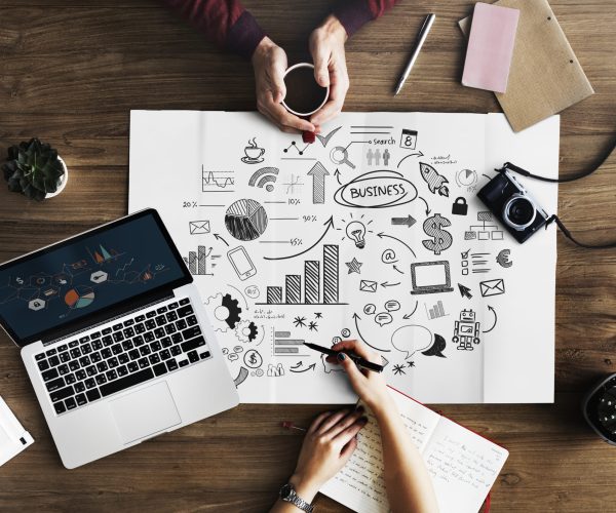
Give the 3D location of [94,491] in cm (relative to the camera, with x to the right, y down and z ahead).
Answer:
(-38, 42, 108)

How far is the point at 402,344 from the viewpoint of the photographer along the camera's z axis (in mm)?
1085

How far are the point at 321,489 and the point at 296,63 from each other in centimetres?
77

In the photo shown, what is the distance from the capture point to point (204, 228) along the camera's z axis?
109cm

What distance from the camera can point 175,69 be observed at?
43.1 inches

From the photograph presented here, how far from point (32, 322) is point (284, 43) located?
0.67 meters

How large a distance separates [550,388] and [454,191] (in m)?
0.40

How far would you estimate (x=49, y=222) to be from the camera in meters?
1.09

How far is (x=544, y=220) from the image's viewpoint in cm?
108

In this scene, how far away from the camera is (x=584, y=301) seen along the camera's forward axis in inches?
43.3

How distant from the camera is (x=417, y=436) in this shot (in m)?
1.07

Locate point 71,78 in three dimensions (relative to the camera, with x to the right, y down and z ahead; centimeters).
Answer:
(-43, -33, 110)

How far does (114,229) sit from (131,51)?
0.33 meters

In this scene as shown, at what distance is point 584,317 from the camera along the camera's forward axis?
43.3 inches

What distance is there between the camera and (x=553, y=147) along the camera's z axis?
1093mm

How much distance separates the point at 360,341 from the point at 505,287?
0.92ft

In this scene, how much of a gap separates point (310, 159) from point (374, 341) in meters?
0.35

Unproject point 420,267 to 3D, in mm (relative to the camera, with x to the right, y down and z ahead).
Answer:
(204, 20, 1088)
